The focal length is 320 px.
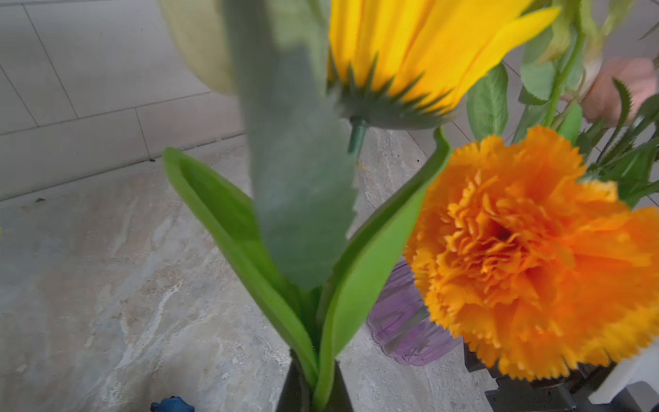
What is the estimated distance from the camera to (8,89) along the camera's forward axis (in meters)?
0.286

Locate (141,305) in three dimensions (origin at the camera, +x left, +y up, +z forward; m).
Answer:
(0.201, -0.098, 0.337)

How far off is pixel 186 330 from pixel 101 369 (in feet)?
0.257

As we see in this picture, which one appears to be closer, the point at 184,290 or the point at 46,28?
the point at 46,28

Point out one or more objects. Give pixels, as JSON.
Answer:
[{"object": "yellow flower", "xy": [407, 18]}]

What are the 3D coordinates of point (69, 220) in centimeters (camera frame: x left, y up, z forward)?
(29.9, -1.4, 35.6)

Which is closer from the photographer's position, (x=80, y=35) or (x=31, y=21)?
(x=31, y=21)

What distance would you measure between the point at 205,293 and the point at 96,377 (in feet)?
0.377

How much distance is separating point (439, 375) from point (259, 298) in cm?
38.1

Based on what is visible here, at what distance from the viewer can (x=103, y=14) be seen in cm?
28.1

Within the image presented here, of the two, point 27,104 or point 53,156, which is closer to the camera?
point 27,104

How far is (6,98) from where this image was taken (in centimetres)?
29.0

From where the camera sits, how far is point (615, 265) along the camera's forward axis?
8.8 centimetres

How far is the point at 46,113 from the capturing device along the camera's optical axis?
0.320m

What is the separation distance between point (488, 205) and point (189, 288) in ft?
1.124

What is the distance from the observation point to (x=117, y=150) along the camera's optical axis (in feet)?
1.300

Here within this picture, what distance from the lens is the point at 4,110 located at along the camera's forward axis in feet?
0.972

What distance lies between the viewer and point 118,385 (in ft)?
0.989
